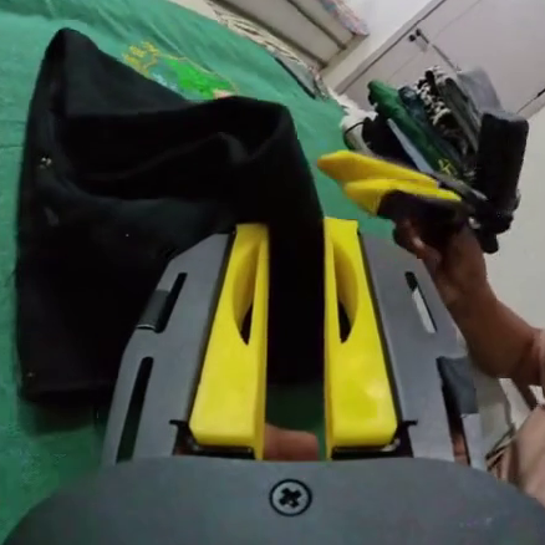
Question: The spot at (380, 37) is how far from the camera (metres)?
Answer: 1.961 m

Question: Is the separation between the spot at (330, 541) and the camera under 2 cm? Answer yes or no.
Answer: no

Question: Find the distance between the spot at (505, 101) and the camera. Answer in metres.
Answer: 1.765 m

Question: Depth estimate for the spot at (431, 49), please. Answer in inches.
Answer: 72.8 in

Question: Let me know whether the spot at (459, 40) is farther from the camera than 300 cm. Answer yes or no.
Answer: no

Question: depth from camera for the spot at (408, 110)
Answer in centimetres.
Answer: 70.5 cm

